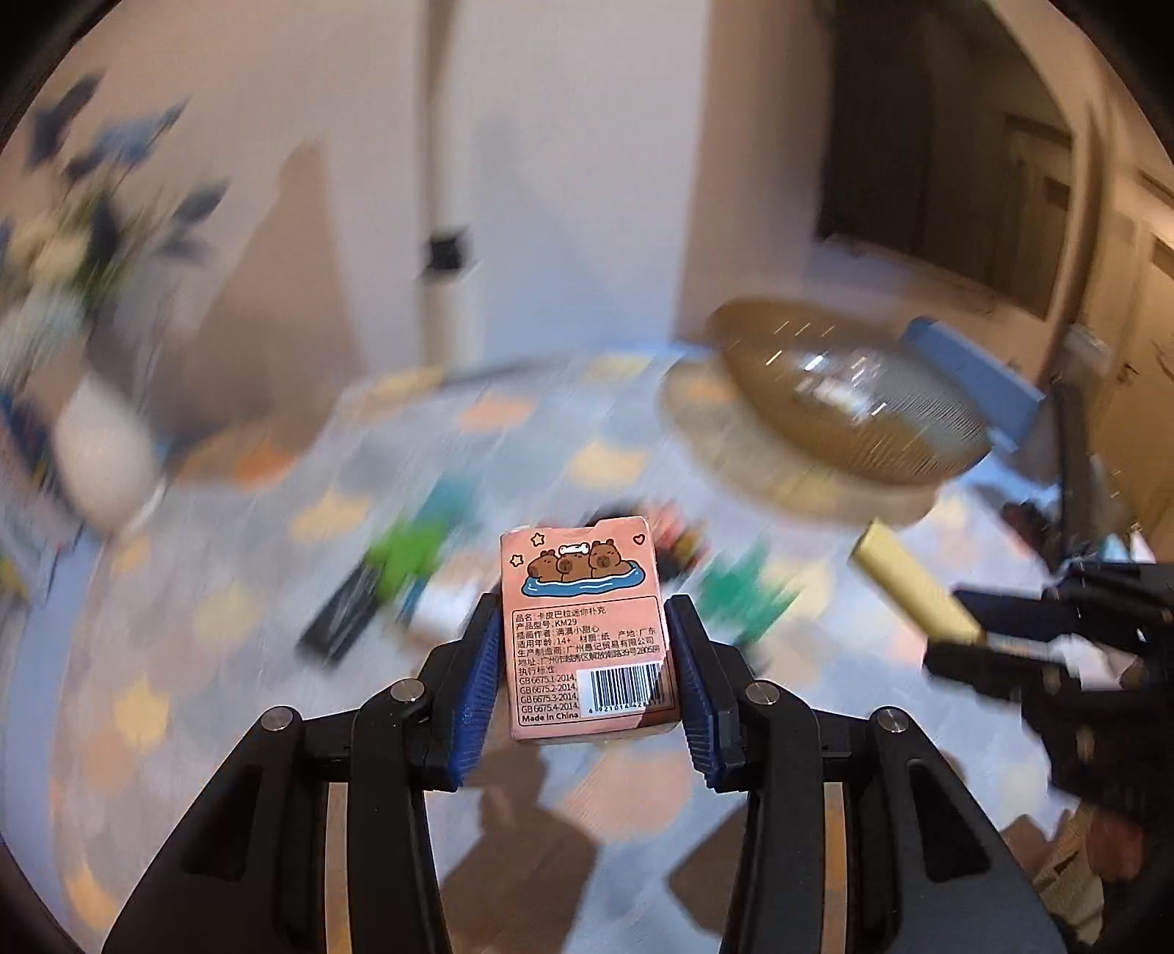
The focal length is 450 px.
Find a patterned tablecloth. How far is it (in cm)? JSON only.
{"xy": [220, 696], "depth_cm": 15.7}
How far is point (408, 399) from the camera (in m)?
0.325
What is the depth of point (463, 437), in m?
0.301
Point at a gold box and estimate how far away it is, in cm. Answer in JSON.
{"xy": [913, 583], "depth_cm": 12.1}
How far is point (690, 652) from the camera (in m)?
0.093
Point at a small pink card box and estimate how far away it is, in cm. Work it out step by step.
Position in the image: (588, 631)
Endpoints: (503, 640), (664, 621)
Apparent size = sqrt((664 - 503)^2 + (640 - 621)^2) = 162 px
Physical size: about 3.9 cm
Distance from the camera = focal length * physical size / apparent size = 450 * 3.9 / 162 = 10.8 cm
